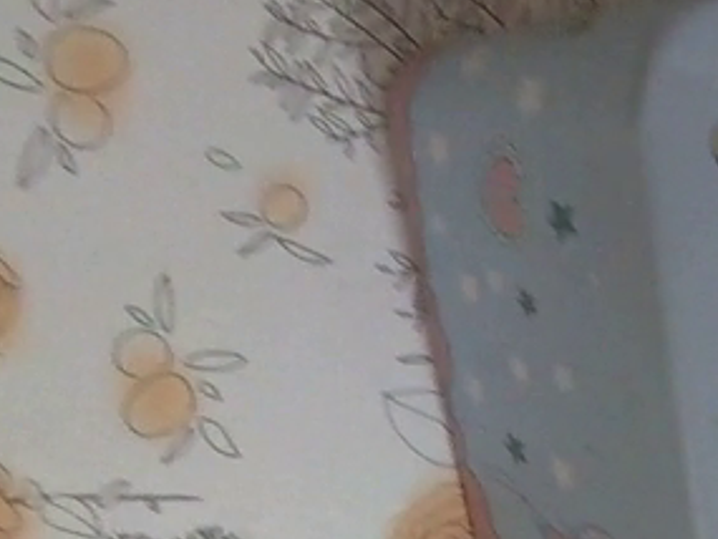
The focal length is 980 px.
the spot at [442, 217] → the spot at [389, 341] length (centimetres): 3
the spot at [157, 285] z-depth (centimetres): 18
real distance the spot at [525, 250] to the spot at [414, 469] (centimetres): 6
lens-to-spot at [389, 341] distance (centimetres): 20
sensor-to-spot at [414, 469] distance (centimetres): 20
